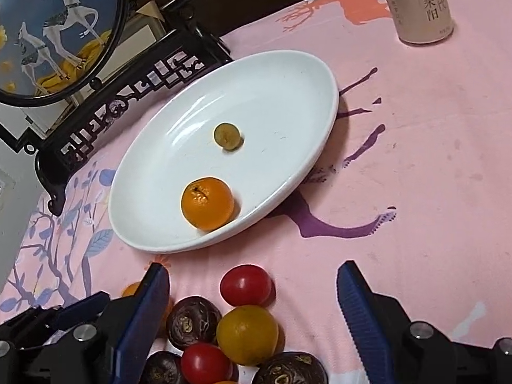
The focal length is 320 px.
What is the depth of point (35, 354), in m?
0.066
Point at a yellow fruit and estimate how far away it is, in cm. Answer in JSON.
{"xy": [246, 334], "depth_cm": 16.5}
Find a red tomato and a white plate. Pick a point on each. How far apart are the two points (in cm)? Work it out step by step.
Red tomato: pixel (246, 284), depth ~ 19.4 cm
White plate: pixel (281, 97), depth ~ 32.6 cm
Offset in the image plane ~ 15.6 cm
Depth offset = 32.6 - 19.4 = 13.2 cm
Straight-line distance = sqrt(offset in the image plane**2 + depth offset**2) = sqrt(15.6**2 + 13.2**2) = 20.4 cm
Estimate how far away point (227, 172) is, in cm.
29.7
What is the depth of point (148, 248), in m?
0.236
